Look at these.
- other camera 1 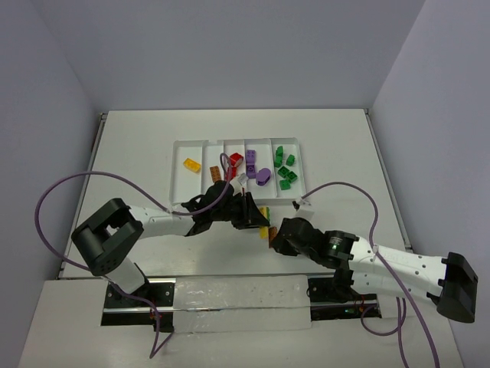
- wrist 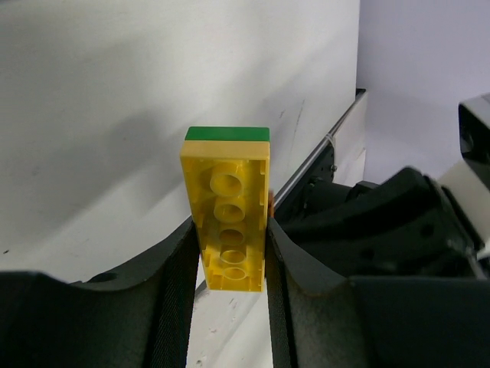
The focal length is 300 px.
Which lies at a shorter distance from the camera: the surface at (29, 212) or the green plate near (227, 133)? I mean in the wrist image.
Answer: The green plate near (227, 133)
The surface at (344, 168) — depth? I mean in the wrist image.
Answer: ~56.8 centimeters
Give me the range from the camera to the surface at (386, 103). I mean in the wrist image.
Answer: ~57.0 centimeters
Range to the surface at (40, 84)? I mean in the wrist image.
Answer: ~13.5 centimeters
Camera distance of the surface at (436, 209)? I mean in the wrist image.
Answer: ~15.8 centimeters
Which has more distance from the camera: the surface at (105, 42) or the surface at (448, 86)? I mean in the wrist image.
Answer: The surface at (448, 86)
